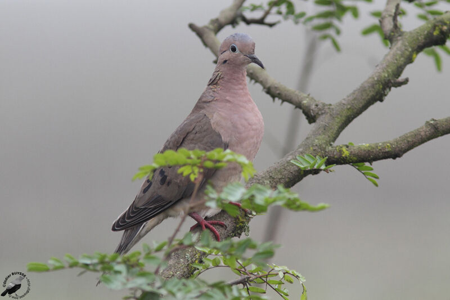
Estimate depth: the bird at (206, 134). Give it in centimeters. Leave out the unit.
60.0
